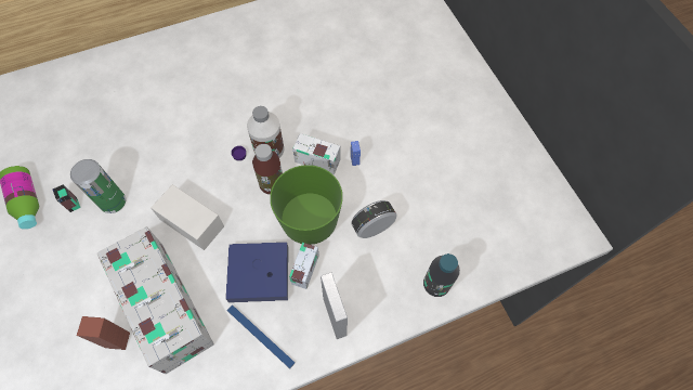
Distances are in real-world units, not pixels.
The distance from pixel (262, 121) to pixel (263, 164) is 8.5 cm.
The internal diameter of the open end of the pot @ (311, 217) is 12.9 cm.
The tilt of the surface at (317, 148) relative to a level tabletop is 1°.
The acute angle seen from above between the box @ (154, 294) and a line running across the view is 57°.
